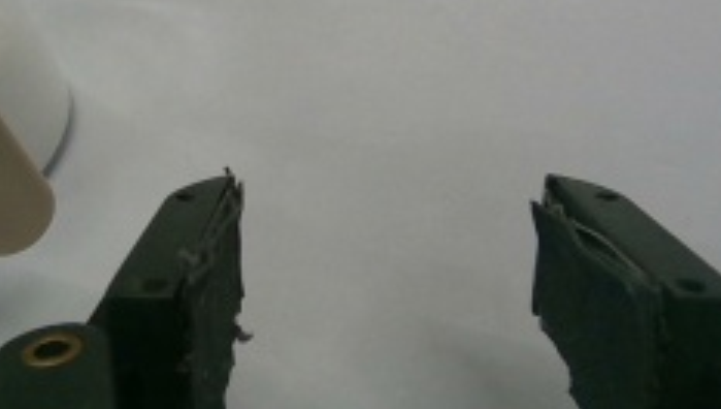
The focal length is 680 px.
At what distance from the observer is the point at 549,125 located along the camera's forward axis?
161 millimetres

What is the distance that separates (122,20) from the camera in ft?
0.687

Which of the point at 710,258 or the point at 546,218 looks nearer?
the point at 546,218

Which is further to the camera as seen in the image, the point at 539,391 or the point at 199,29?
the point at 199,29

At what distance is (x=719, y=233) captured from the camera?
13.8 centimetres

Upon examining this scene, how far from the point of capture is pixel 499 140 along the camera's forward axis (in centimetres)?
16.0

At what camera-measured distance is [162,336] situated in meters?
0.070

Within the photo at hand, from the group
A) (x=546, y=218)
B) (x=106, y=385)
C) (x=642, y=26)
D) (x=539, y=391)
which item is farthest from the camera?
(x=642, y=26)

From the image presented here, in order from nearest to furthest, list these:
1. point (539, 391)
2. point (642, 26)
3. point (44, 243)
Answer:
point (539, 391)
point (44, 243)
point (642, 26)

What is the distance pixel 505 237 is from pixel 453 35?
6.9cm

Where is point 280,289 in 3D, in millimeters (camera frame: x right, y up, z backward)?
(-17, -18, -140)

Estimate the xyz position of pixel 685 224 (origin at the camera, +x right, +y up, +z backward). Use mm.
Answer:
(66, -4, -140)

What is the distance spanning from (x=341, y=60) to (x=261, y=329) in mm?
83

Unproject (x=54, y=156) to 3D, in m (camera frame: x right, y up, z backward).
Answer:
(-0.081, 0.013, -0.174)

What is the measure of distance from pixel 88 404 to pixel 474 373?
81mm

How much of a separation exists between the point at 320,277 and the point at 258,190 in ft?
0.096

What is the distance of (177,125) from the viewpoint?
0.176m

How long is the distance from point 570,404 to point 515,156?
2.31 inches

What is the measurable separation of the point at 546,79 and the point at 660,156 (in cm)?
3.5

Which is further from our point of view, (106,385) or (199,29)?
(199,29)

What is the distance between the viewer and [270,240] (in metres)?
0.149

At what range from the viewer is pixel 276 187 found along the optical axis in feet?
0.520

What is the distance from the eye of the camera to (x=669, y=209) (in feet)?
0.469
